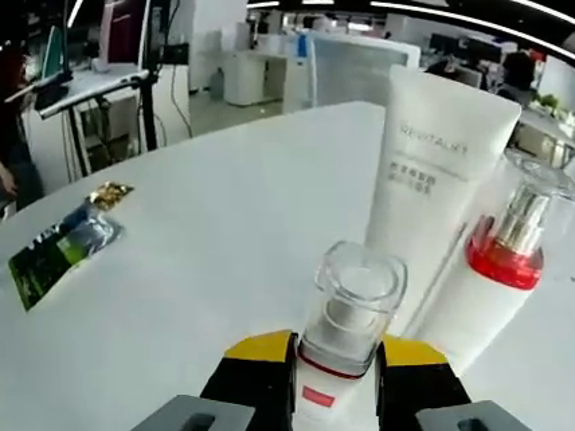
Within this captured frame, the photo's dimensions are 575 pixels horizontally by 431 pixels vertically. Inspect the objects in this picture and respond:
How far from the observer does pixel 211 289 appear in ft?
0.775

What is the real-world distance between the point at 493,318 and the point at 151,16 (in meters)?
0.697

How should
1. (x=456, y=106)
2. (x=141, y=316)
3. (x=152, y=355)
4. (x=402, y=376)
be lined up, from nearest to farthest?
(x=402, y=376) → (x=456, y=106) → (x=152, y=355) → (x=141, y=316)

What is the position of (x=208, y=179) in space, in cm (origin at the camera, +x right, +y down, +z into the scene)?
(-11.4, -5.1, 39.7)

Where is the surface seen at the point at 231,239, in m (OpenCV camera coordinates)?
(-0.058, 0.025, 0.292)

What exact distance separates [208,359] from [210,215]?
0.587 ft

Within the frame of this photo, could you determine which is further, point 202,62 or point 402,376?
point 202,62

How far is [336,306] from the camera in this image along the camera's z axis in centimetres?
8.3

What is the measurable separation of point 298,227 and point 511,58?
14.265ft

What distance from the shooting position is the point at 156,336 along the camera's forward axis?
0.192m

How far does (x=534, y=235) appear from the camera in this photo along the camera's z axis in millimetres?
83

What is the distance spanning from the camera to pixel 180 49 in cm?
346.8

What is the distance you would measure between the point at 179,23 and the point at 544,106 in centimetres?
625.0

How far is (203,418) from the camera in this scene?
54 millimetres

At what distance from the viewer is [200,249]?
0.909ft

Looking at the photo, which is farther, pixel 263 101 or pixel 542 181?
pixel 263 101

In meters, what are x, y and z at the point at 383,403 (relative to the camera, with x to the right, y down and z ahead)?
(0.024, 0.053, 0.063)

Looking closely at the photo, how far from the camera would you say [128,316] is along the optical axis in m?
0.203

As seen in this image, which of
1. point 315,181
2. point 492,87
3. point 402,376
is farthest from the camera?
point 492,87

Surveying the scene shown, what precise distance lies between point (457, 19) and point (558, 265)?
5.883 m

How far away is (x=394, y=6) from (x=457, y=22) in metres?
1.319

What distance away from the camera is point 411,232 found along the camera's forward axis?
11.9cm

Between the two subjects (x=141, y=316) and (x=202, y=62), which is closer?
(x=141, y=316)
